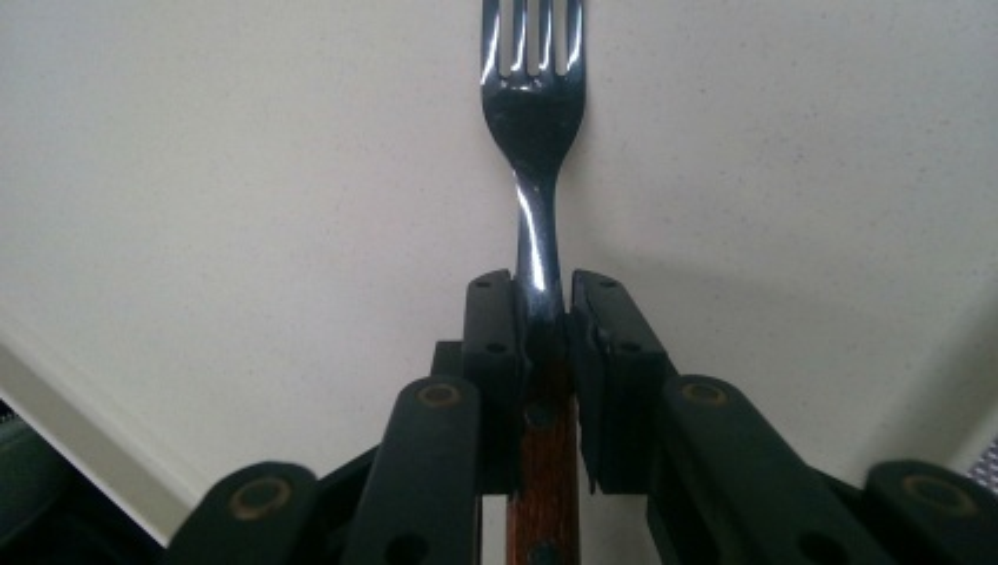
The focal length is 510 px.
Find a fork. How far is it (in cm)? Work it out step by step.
Location: (530, 100)
Endpoints: (533, 74), (533, 366)
Apparent size = 366 - 74 = 292 px
Physical size: about 5.6 cm
Depth = focal length * physical size / apparent size = 510 * 5.6 / 292 = 9.8 cm
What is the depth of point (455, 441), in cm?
6.3
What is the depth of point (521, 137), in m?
0.099
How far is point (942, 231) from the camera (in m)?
0.100
